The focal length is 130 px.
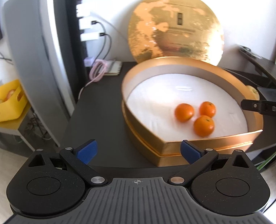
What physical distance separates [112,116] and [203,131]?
0.218 m

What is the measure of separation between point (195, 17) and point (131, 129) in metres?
0.440

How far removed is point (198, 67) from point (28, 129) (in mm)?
1129

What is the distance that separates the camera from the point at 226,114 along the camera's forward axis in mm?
319

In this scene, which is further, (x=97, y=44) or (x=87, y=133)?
(x=97, y=44)

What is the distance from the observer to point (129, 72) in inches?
13.09

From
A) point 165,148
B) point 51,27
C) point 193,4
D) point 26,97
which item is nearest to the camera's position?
point 165,148

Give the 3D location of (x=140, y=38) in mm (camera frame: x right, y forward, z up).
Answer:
(8, 419, 257)

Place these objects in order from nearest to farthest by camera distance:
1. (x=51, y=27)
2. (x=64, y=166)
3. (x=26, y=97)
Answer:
(x=64, y=166) → (x=51, y=27) → (x=26, y=97)

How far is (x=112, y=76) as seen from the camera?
474 mm

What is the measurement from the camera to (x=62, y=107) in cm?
47.1

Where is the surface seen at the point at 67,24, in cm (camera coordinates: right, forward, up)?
(-24.2, 33.8, 29.7)

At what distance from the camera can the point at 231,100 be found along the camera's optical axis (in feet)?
1.181

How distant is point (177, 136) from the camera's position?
0.897 feet

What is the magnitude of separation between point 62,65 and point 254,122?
588 mm

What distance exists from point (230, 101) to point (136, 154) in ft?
1.095

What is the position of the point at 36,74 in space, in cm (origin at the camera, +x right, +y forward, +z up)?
(-35.1, 35.5, 12.7)

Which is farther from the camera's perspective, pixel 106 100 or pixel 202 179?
pixel 106 100

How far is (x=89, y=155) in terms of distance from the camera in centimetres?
12.1

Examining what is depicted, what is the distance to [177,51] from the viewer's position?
0.429 meters

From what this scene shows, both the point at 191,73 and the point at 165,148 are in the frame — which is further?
the point at 191,73

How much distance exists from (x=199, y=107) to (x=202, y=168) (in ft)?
0.878

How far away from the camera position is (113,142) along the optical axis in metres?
0.285
